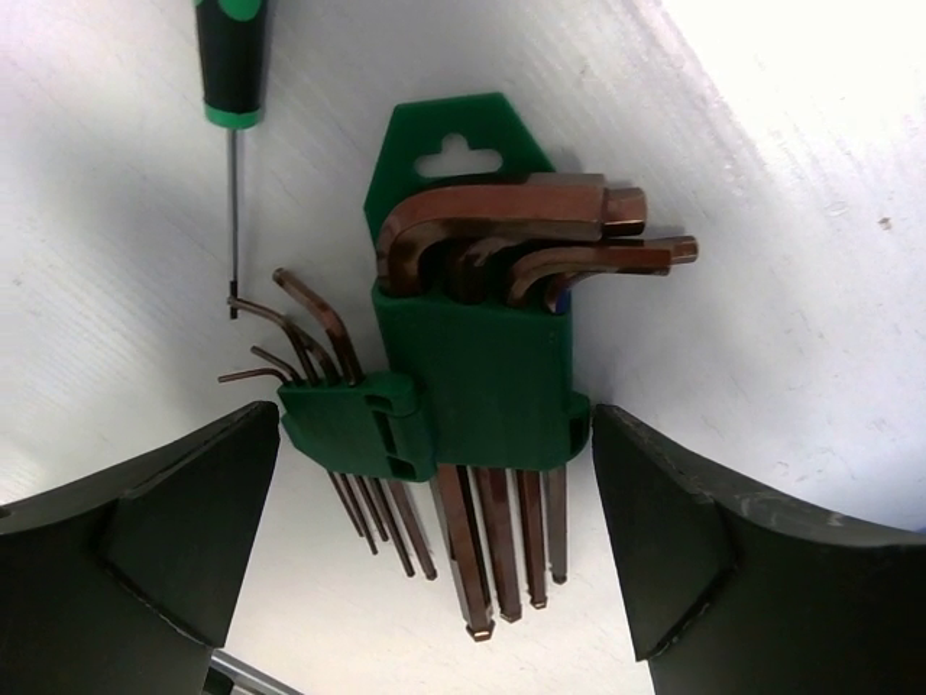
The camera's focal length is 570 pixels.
I need to line up with the slim screwdriver seen at (229, 25). How far sideways? 3.1 centimeters to the left.
How far is the slim screwdriver seen at (229, 25) from me, looking through this camera? About 9.1 centimeters.
